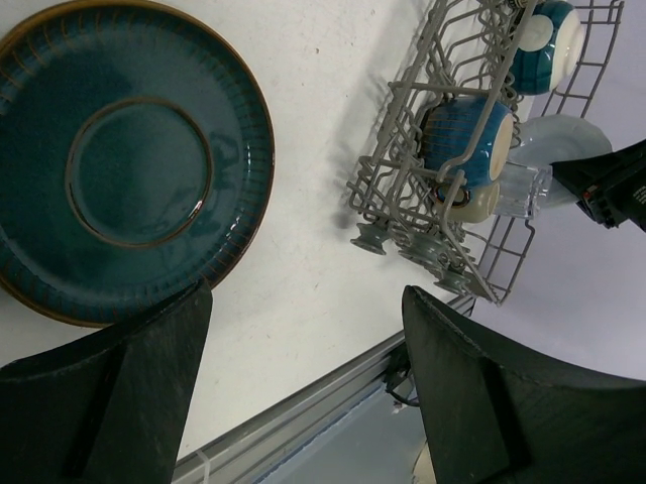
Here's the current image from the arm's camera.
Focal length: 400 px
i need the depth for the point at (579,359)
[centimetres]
74 centimetres.

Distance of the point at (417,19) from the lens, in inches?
I'd say 13 inches.

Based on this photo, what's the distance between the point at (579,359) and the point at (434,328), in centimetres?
About 81 centimetres.

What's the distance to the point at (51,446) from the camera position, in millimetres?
Estimated at 65 millimetres.

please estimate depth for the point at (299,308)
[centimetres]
It's about 33 centimetres away.

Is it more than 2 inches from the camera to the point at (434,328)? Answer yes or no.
yes

